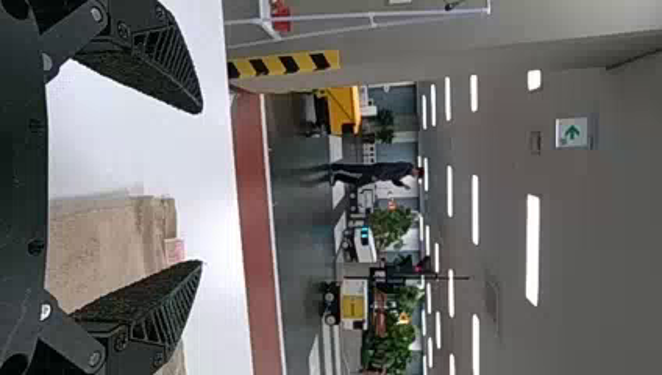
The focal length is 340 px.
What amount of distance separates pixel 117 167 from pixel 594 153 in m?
3.286

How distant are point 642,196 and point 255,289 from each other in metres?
2.831

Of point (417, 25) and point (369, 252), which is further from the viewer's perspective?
point (369, 252)

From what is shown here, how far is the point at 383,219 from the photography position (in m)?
9.221

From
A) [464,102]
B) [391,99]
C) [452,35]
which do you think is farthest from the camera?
[391,99]

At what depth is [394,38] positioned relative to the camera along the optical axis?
1890 mm

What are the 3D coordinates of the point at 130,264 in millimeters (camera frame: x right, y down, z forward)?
(-181, 71, 303)

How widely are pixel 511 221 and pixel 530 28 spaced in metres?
3.289

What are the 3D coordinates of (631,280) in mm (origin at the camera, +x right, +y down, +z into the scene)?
(2072, 652, 2310)

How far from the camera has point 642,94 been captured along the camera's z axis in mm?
2153

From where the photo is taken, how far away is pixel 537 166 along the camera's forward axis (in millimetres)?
3669

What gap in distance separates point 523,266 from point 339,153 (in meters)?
4.777

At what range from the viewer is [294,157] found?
4.158m

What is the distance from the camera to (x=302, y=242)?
4315 mm

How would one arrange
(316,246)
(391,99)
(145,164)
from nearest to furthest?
(145,164) < (316,246) < (391,99)

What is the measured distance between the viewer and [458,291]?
769.1 cm

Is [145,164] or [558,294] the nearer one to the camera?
[145,164]

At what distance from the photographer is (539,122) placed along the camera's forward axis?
3.577 m

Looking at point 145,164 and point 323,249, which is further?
point 323,249

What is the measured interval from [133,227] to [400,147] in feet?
33.177

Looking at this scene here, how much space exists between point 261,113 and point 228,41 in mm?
1056

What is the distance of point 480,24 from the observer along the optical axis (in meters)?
1.810

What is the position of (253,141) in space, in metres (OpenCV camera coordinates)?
(-0.656, -0.378, 2.868)
